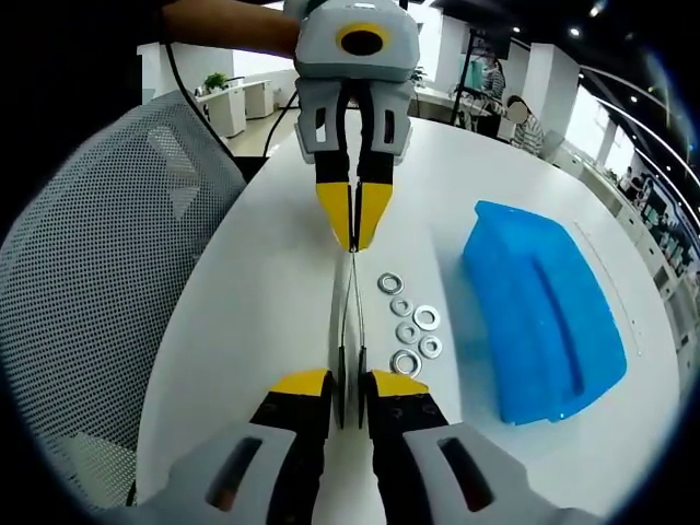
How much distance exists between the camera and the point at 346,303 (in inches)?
6.11

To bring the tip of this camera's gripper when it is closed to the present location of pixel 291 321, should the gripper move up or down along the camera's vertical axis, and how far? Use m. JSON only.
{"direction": "up", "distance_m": 0.027}

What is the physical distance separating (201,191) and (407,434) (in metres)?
0.267

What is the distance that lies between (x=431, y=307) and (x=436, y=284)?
0.024 metres

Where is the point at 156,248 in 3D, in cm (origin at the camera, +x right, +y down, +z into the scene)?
(-17.5, -1.7, 15.2)

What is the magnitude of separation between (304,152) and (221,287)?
11.5 centimetres

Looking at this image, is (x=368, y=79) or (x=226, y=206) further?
(x=226, y=206)

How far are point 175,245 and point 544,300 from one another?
0.355 meters

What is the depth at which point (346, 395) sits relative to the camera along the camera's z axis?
11.5cm

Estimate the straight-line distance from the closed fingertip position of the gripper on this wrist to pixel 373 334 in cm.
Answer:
2.7

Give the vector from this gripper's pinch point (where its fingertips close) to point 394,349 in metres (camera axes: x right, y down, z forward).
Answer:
(0.022, -0.011, 0.010)

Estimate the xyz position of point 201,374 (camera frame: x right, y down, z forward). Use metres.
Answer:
(-0.093, 0.067, 0.111)

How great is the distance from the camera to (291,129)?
2559mm

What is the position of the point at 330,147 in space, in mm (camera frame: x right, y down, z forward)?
(-13, -77, 134)

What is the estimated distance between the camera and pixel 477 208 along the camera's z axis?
0.160 m

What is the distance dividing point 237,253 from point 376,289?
118 mm

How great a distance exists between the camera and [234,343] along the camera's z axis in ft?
0.420

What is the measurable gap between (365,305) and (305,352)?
2.02 inches

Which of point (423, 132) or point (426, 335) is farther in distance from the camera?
point (423, 132)

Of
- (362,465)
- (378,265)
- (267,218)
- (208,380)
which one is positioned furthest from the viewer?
(267,218)

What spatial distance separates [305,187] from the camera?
25.0cm

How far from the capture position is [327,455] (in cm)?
9.1

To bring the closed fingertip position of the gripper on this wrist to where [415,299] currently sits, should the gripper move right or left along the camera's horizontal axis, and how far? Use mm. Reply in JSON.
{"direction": "right", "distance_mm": 42}

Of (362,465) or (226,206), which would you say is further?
(226,206)

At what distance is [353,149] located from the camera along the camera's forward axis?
0.339 metres

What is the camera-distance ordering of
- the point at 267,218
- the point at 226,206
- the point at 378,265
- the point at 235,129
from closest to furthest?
the point at 378,265 → the point at 267,218 → the point at 226,206 → the point at 235,129

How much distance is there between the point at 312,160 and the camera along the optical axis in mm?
139
